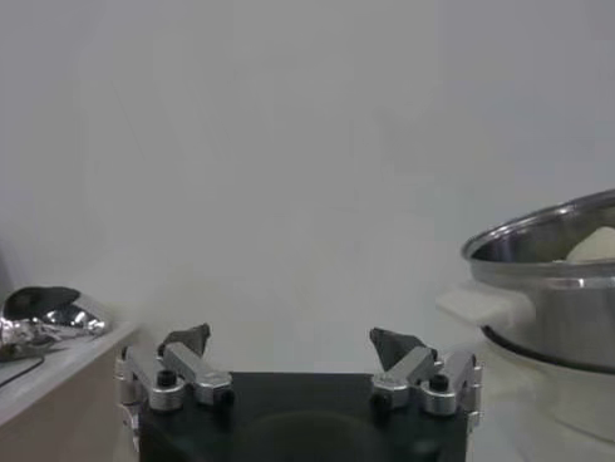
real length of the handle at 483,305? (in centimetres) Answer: Looks like 7.3 centimetres.
